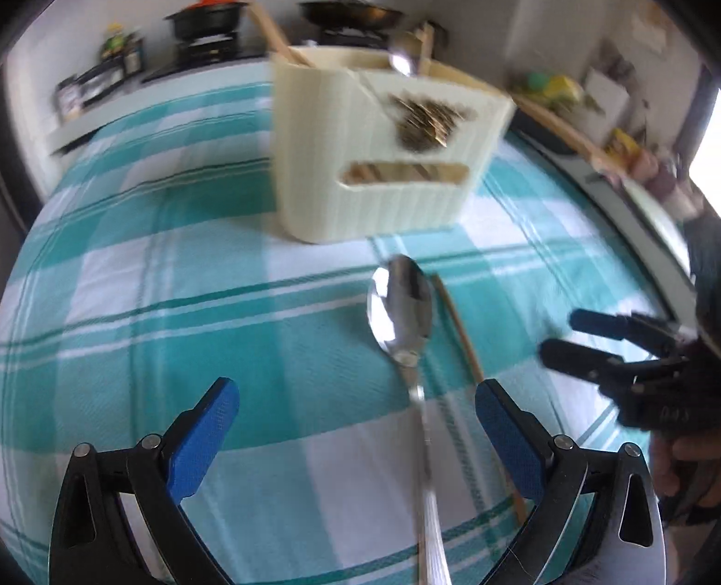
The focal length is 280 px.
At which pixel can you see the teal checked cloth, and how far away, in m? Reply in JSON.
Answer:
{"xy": [172, 295], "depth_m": 0.161}

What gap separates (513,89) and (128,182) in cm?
101.8

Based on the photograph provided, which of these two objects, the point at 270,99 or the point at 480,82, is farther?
the point at 270,99

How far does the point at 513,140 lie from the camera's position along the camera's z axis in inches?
18.04

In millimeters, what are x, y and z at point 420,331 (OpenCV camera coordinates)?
(35, 22, 162)

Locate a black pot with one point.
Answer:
(205, 18)

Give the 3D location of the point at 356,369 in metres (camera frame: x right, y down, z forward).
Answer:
(-0.002, 0.042, 0.153)

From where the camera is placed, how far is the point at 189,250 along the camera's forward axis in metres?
0.184

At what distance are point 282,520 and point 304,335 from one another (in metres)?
0.103

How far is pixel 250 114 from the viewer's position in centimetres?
34.6

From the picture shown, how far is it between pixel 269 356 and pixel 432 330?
9.9 cm

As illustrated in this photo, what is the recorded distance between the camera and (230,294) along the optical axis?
16.9 cm

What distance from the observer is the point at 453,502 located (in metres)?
0.113

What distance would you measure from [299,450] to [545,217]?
354 millimetres

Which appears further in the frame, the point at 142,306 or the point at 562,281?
the point at 562,281

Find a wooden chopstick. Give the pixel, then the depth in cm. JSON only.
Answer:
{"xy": [459, 331], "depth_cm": 17.5}

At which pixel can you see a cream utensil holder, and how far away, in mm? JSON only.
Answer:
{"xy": [381, 170], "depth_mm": 164}

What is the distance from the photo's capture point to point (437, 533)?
0.102m

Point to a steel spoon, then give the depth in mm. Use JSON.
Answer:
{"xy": [404, 318], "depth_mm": 163}

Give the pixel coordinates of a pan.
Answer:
[349, 13]

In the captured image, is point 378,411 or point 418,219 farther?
point 418,219

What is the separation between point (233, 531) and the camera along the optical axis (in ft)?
0.296

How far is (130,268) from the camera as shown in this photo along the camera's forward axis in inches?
6.54
